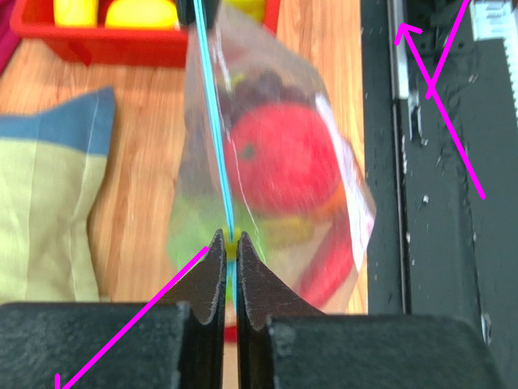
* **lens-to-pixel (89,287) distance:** 0.33 m
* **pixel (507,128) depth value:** 0.38 m
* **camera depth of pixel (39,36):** 0.36 m
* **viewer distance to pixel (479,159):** 0.38 m
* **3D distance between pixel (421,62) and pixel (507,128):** 0.11 m
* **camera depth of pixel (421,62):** 0.41 m
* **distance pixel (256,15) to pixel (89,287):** 0.34 m
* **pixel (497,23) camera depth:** 0.42 m
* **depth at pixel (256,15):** 0.39 m
